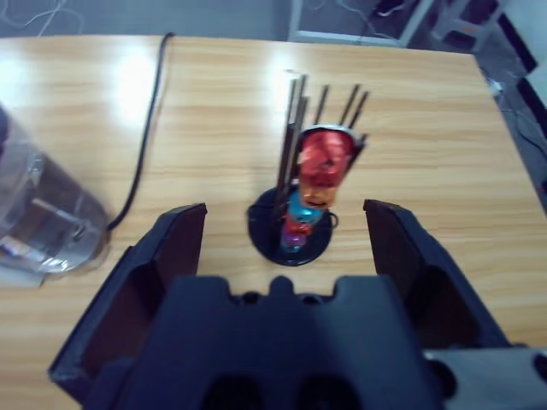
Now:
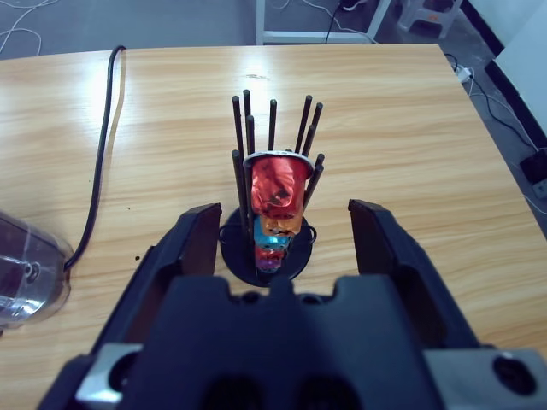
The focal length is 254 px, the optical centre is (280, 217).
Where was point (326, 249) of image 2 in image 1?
[346, 238]
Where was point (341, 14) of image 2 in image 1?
[375, 19]
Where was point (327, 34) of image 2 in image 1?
[360, 38]
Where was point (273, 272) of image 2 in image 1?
[295, 252]
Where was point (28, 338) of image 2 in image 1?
[68, 289]
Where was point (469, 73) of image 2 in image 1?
[500, 87]
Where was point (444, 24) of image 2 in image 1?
[479, 37]
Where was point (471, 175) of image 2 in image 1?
[494, 183]
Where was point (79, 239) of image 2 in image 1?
[121, 205]
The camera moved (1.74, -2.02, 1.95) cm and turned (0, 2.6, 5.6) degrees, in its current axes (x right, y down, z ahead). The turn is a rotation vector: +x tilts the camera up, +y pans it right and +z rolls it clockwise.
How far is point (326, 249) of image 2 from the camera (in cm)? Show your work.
In image 1: (346, 238)
Lens distortion: small
Without the rotation = (346, 238) rotated by (0, -2.6, -5.6) degrees = (336, 232)
Disparity in y = 232 - 249 = -17 px
Pixels from centre = 232 - 217 = 15 px
Depth = (focal length * move down - pixels from centre * move ahead) / disparity = (254 * (-2.02) - 15 * 1.95) / (-17) = (-513.08 - 29.25) / (-17) = -542.33 / (-17) = 31.9 cm
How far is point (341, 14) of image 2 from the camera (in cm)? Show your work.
In image 1: (375, 19)
Lens distortion: small
Without the rotation = (375, 19) rotated by (0, -2.6, -5.6) degrees = (343, 14)
Disparity in x = 343 - 341 = 2 px, too small to triangulate
Estimated depth ~ 170.5 cm
